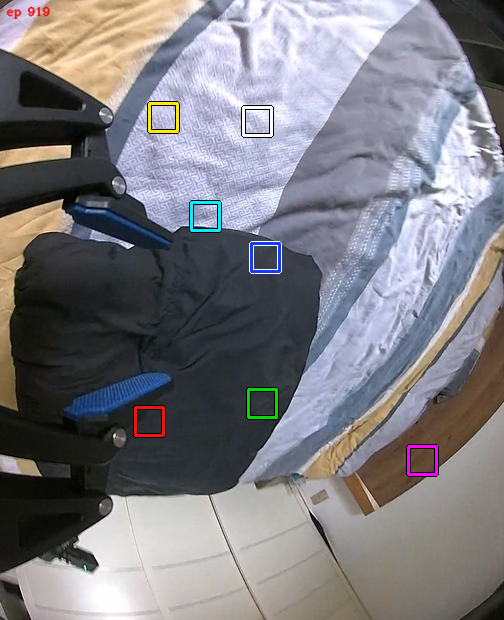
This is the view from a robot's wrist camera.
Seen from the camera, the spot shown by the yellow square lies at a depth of 0.175 m.
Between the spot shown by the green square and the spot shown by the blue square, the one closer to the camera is the spot shown by the blue square.
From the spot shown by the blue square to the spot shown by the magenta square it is 1.615 m.
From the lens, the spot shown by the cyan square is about 0.259 m away.
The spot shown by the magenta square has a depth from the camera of 1.050 m.
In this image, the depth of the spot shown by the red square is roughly 0.226 m.
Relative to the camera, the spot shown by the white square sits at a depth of 0.212 m.
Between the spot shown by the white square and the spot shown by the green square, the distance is 0.324 m.
